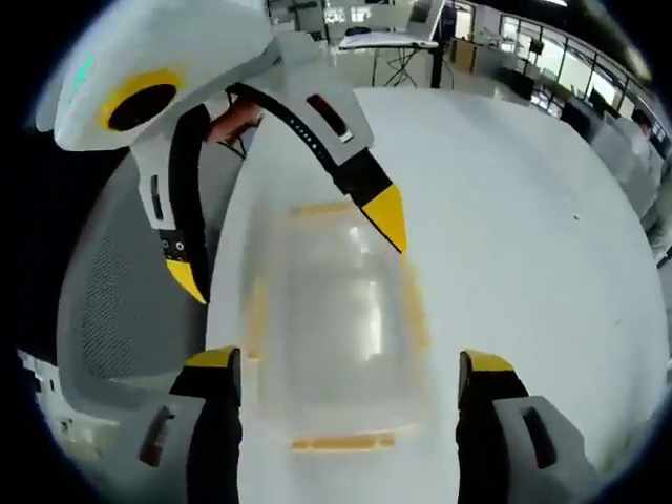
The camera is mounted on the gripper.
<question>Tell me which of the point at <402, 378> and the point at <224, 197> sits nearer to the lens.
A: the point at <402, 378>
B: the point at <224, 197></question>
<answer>A</answer>
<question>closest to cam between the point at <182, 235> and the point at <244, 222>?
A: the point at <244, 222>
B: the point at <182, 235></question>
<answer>B</answer>
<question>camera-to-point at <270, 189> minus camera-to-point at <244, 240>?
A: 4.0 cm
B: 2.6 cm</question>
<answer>A</answer>
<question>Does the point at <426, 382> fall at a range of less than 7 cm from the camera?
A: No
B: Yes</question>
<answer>A</answer>
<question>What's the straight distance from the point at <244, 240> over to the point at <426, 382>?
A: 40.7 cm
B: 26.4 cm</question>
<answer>B</answer>
